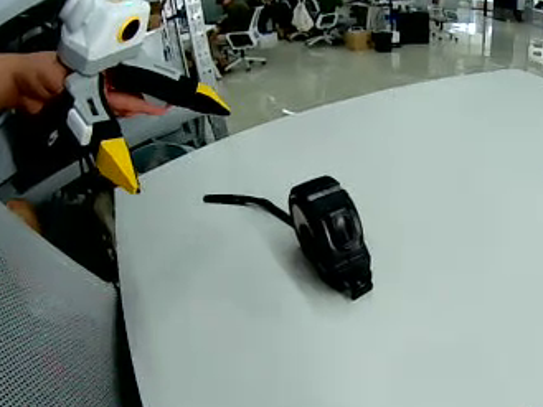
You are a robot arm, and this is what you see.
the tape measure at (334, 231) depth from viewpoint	28 centimeters
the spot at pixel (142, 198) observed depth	54 centimeters
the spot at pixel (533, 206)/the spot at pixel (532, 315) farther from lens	the spot at pixel (533, 206)
